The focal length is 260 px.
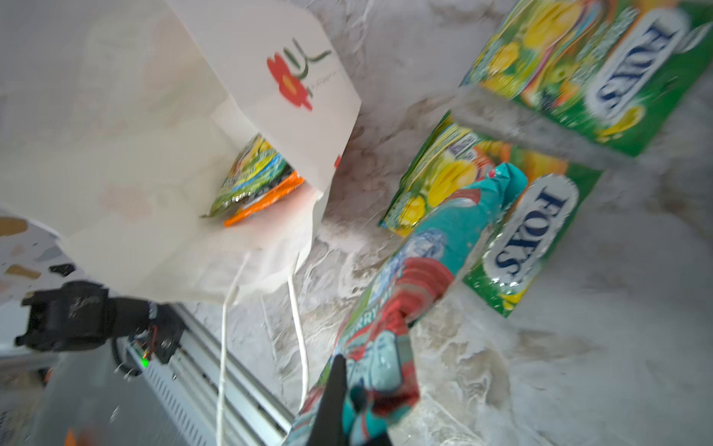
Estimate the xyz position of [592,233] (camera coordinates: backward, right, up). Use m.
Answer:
(-0.224, 0.200, -0.008)

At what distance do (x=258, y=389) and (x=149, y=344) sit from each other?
0.25 metres

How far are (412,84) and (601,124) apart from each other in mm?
194

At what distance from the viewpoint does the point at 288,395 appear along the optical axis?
0.31m

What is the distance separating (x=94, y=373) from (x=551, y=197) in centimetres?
81.2

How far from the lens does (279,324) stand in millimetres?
340

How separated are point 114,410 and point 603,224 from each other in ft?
2.48

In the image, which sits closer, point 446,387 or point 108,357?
point 446,387

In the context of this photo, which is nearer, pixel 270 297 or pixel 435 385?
pixel 435 385

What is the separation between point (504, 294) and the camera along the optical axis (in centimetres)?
22.6

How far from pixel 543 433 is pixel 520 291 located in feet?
0.35

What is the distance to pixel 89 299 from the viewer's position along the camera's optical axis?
1.172 ft

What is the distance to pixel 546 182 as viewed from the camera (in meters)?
0.22

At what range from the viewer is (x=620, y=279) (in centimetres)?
21.1

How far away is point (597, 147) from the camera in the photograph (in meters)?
0.23

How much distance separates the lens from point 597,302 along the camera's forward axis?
214 mm

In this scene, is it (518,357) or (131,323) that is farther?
(131,323)

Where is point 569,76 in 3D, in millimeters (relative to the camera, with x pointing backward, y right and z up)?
(-232, 188, 122)

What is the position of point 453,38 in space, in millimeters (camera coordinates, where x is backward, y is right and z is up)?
(-318, 120, 213)

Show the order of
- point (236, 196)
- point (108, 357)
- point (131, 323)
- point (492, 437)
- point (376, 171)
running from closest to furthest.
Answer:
1. point (492, 437)
2. point (236, 196)
3. point (376, 171)
4. point (131, 323)
5. point (108, 357)

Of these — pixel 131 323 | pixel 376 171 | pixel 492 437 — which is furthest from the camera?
pixel 131 323

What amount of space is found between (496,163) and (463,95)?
0.349ft

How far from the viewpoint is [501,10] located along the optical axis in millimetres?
300
